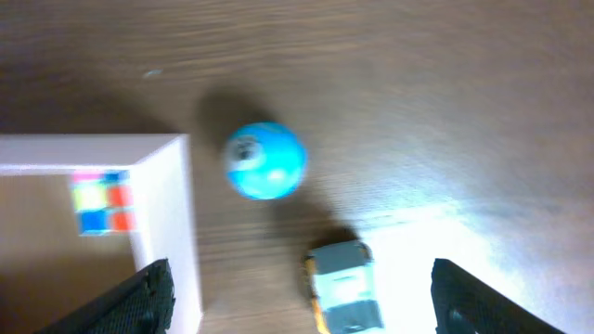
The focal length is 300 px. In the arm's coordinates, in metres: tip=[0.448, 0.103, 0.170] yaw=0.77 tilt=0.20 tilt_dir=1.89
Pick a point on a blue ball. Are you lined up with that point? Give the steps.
Blue ball: at (264, 149)
Spot straight below the gripper: (279, 173)
Offset right in the image ≈ -0.009 m
Offset up in the image ≈ 0.018 m
Image right, in the arm's axes = (cos(yaw), sin(yaw)) = (cos(0.77), sin(0.77)) = (0.718, 0.696)
Image up, in the arm's axes = (-sin(yaw), cos(yaw)) = (-0.696, 0.718)
Move = offset right · image right + offset up · image up = -0.009 · (0.718, 0.696) + 0.018 · (-0.696, 0.718) = (-0.019, 0.007) m
New position = tip + move = (0.448, 0.103) + (-0.019, 0.007) = (0.429, 0.110) m
Distance to move = √((-0.019)² + 0.007²) = 0.02025 m
Lined up (within 0.02 m)? 0.02025 ≥ 0.02, so no
